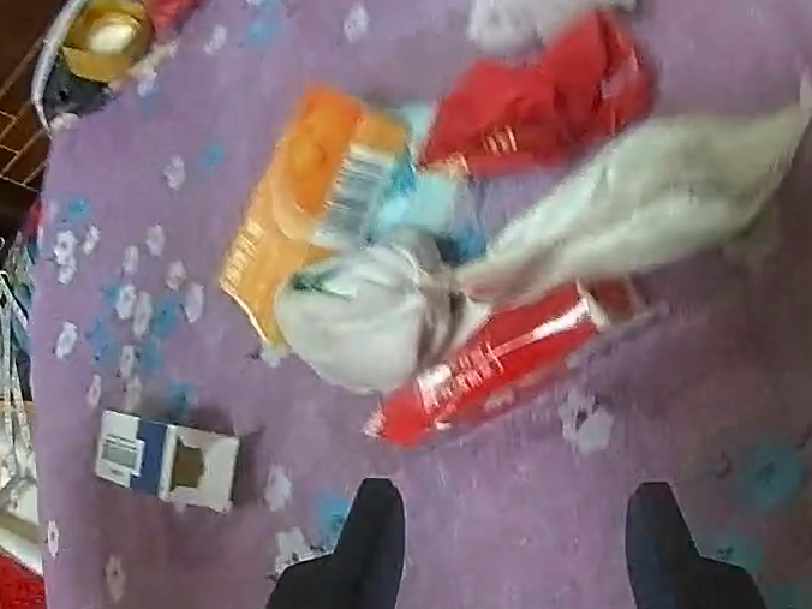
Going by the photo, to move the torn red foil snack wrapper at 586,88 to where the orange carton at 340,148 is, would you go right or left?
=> Left
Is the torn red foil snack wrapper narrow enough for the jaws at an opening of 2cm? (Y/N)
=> N
